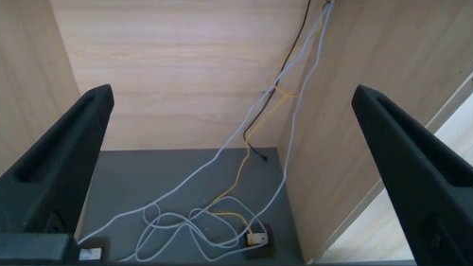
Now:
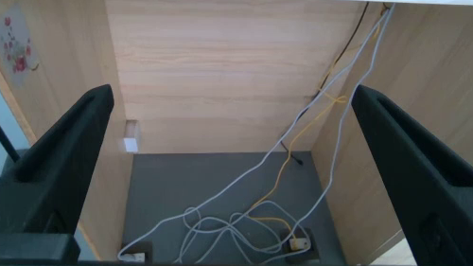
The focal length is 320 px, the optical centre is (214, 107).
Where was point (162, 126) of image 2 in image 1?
[123, 122]
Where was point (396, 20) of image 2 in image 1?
[337, 13]
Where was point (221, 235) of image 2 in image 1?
[179, 230]
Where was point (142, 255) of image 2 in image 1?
[98, 250]
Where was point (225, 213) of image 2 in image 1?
[185, 208]
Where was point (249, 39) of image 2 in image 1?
[198, 34]
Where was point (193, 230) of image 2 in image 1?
[151, 225]
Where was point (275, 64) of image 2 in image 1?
[228, 60]
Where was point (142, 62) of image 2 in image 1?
[94, 57]
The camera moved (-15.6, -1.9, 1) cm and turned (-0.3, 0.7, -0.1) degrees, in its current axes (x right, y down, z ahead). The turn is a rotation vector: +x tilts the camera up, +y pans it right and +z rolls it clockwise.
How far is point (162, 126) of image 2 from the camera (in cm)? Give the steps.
Match in image 1: (123, 122)
Lens distortion: small
Corrected for the turn = (123, 122) rotated by (0.3, -0.7, 0.1) degrees = (119, 120)
Parallax in x = 119 - 162 = -43 px
Pixels from centre = 119 - 214 = -95 px
Depth = (focal length × move right - pixels from centre × move ahead) / parallax = (320 × (-15.6) - (-95) × 1) / (-43) = (-4992 - (-95)) / (-43) = -4897 / (-43) = 113.9 cm
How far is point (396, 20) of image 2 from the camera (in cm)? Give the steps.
Match in image 1: (337, 13)
Lens distortion: small
Corrected for the turn = (337, 13) rotated by (0.3, -0.7, 0.1) degrees = (333, 12)
Parallax in x = 333 - 396 = -63 px
Pixels from centre = 333 - 214 = 119 px
Depth = (focal length × move right - pixels from centre × move ahead) / parallax = (320 × (-15.6) - 119 × 1) / (-63) = (-4992 - 119) / (-63) = -5111 / (-63) = 81.1 cm
